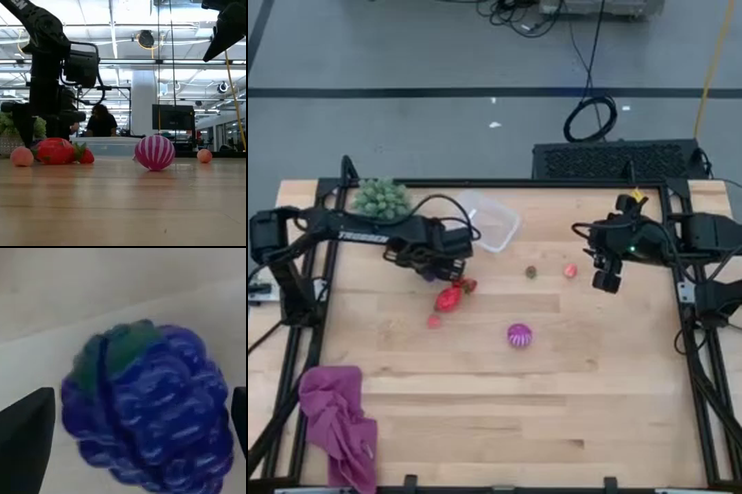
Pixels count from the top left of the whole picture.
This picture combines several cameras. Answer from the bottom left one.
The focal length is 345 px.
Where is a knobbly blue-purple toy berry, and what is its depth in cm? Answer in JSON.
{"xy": [151, 411], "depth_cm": 9.1}
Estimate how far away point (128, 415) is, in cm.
9.1
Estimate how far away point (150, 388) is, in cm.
9.1
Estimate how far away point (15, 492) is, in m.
0.075
